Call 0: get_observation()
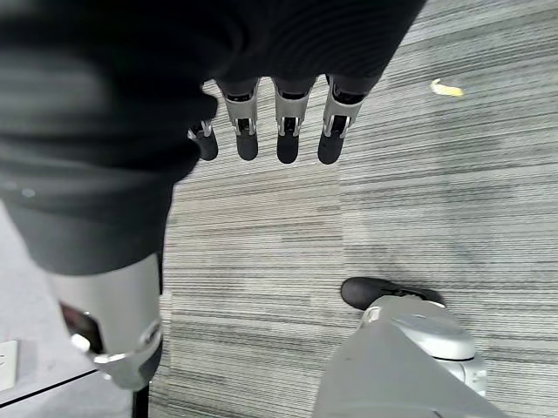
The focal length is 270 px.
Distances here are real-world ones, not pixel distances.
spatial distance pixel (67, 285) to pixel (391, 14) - 0.107 m.
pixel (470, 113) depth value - 0.560 m.
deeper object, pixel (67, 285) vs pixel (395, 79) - Pixel (395, 79).
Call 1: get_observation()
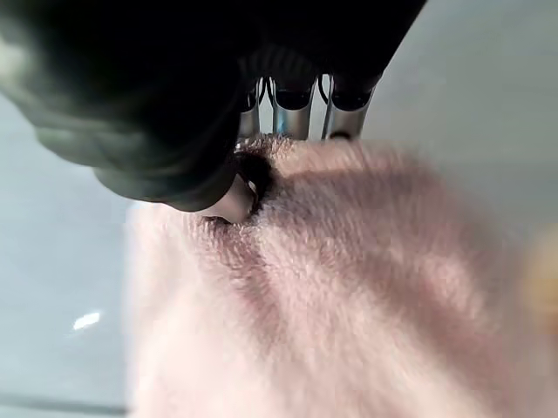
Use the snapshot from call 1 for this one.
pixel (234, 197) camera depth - 0.107 m.
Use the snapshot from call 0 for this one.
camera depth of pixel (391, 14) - 0.072 m.
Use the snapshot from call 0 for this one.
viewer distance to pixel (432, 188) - 0.571 m.
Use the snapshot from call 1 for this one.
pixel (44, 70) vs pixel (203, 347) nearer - Pixel (44, 70).
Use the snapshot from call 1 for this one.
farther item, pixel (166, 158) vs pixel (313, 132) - Pixel (313, 132).
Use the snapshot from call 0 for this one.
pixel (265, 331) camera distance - 0.671 m.
